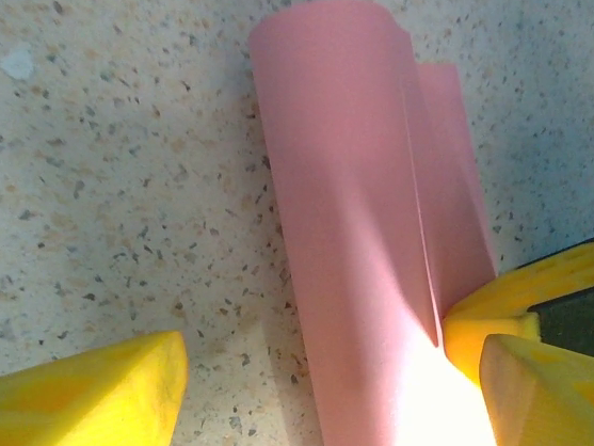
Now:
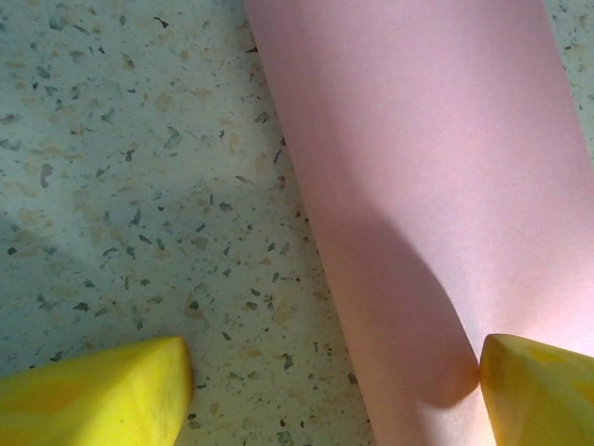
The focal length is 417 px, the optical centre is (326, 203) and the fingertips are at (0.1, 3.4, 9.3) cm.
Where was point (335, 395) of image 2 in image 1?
[279, 391]
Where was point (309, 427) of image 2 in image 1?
[256, 415]
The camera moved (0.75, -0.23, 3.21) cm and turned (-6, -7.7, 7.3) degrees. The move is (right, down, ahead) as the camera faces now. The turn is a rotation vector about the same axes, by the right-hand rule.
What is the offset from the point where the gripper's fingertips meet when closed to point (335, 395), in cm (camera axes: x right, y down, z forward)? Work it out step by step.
Same point in image 1: (279, 391)
Lens distortion: small
Without the rotation = (279, 391) rotated by (6, 7.7, -7.3) degrees = (356, 341)
Shift in y = 341 − 395 = -54 px
Pixels from centre = 341 − 203 = 138 px
Depth = (focal length × move down − pixels from centre × move ahead) / shift = (417 × (-0.23) − 138 × 3.21) / (-54) = (-95.91 − 442.98) / (-54) = -538.89 / (-54) = 10.0 cm
Right of the camera = (x − centre x) × depth / focal length = (335 − 326) × 10.0 / 417 = 0.2 cm
Down from the camera = (y − centre y) × depth / focal length = (395 − 203) × 10.0 / 417 = 4.6 cm
From the fingertips = (right, down, depth) − fingertips = (0.2, 4.6, 10.0) − (0.1, 3.4, 9.3) = (0.1, 1.2, 0.7) cm
Is that point where the fingertips would close? maybe
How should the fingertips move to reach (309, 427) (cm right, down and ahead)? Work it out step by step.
Same point in image 1: (256, 415)
Lens distortion: small
Without the rotation = (256, 415) rotated by (6, 7.7, -7.3) degrees = (338, 364)
Shift in y = 364 − 427 = -63 px
Pixels from centre = 364 − 203 = 161 px
Depth = (focal length × move down − pixels from centre × move ahead) / shift = (417 × (-0.23) − 161 × 3.21) / (-63) = (-95.91 − 516.81) / (-63) = -612.72 / (-63) = 9.7 cm
Right of the camera = (x − centre x) × depth / focal length = (309 − 326) × 9.7 / 417 = -0.4 cm
Down from the camera = (y − centre y) × depth / focal length = (427 − 203) × 9.7 / 417 = 5.2 cm
From the fingertips = (right, down, depth) − fingertips = (-0.4, 5.2, 9.7) − (0.1, 3.4, 9.3) = (-0.5, 1.8, 0.4) cm
Is that point where the fingertips would close? no
